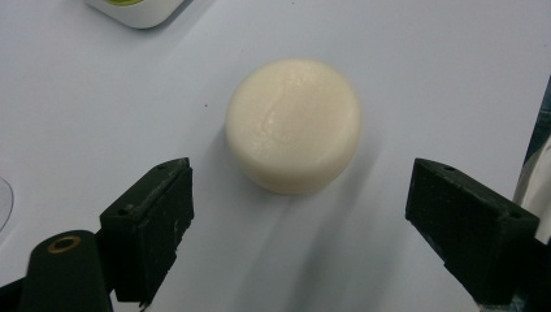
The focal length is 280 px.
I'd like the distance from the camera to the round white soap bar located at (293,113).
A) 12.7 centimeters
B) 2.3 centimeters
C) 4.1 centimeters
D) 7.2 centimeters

A)

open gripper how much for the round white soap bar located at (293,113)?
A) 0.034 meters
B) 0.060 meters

B)

